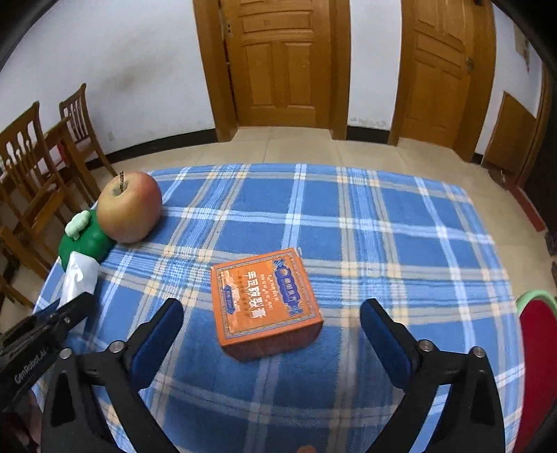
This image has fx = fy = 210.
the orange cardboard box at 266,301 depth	0.093 m.
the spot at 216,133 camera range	1.482 m.
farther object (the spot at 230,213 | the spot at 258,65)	The spot at 258,65.
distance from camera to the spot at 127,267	0.164 m.
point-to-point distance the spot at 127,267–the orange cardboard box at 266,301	0.150 m.
